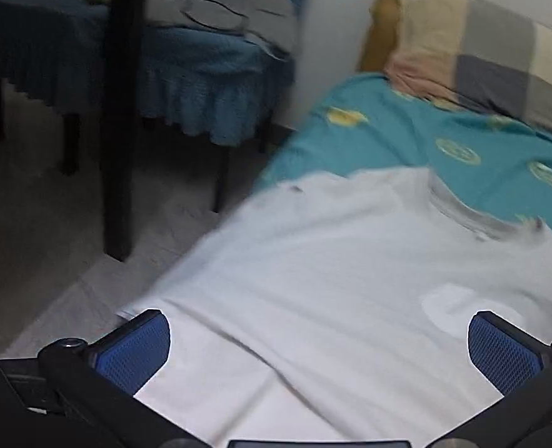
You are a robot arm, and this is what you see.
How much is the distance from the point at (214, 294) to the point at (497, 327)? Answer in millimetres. 286 mm
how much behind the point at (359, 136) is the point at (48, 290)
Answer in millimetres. 156 mm
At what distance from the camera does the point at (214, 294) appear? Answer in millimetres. 376 mm
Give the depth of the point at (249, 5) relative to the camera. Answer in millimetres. 1093 mm
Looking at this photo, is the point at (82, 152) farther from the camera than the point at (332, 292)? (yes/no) yes
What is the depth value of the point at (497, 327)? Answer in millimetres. 113 mm
